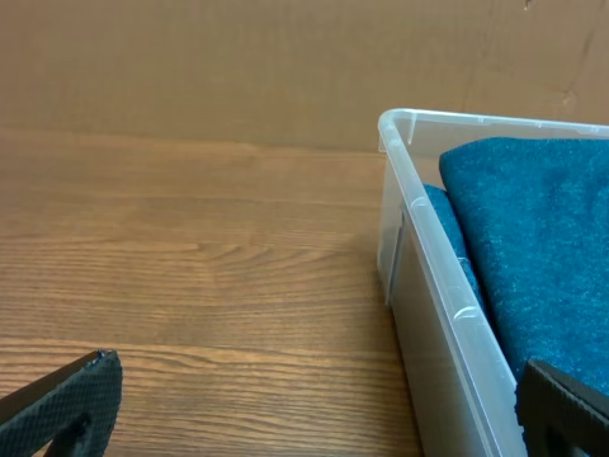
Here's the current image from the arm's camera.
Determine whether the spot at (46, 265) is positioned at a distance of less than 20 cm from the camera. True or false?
False
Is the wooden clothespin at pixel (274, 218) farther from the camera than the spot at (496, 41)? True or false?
This image doesn't seem to have a wooden clothespin in it.
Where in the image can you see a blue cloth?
(582, 254)
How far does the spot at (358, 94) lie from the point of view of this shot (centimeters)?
57.1 cm
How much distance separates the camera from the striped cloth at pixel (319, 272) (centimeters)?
I can't spot any striped cloth.
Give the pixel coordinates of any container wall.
(444, 300)
